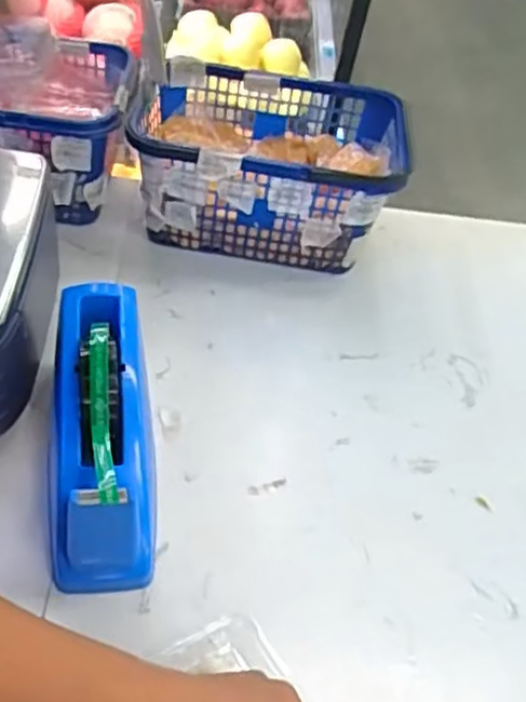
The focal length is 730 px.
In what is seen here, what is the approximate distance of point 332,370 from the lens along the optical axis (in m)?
0.679

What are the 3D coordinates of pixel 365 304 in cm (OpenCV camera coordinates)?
(10.4, -4.8, 75.1)

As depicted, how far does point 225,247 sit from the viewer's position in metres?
0.758

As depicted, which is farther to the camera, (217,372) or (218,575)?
(217,372)

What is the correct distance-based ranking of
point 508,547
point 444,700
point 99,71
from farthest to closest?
1. point 99,71
2. point 508,547
3. point 444,700

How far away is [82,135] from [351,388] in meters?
0.345

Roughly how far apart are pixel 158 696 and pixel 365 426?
34.1 cm

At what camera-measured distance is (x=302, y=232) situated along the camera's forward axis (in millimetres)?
729

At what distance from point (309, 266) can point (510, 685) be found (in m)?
0.426

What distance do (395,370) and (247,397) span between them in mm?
151

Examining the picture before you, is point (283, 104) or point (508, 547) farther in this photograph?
point (283, 104)

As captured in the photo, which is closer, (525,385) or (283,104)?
(525,385)

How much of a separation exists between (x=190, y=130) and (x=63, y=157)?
17.3cm

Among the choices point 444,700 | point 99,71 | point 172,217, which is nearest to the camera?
point 444,700

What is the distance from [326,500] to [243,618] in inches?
4.86

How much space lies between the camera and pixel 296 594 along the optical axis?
0.518 metres

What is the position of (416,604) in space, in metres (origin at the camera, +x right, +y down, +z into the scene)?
(0.110, 0.182, 0.533)

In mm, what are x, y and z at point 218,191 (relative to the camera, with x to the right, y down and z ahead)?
(-43, -153, 698)

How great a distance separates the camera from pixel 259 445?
1.998 feet

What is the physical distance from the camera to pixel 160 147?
665 millimetres

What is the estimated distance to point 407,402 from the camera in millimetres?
671

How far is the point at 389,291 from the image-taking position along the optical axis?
77.0 cm

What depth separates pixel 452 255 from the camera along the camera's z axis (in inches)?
32.62
